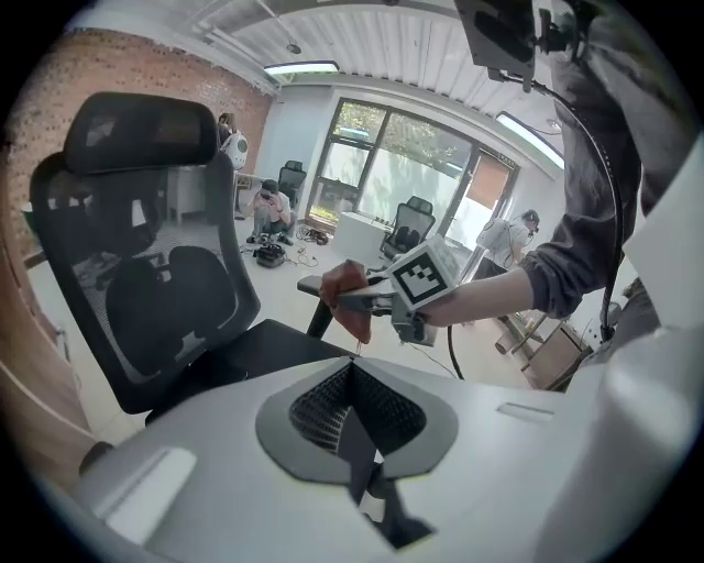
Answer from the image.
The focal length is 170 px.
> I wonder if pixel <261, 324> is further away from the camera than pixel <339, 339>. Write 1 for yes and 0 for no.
0
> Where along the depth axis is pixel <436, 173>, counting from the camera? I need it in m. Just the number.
2.46
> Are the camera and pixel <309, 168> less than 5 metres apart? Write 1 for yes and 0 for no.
1
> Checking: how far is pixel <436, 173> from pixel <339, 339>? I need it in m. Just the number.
3.07
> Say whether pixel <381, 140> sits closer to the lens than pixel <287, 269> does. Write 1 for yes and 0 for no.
0
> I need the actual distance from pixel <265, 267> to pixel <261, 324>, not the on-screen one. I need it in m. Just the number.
1.24
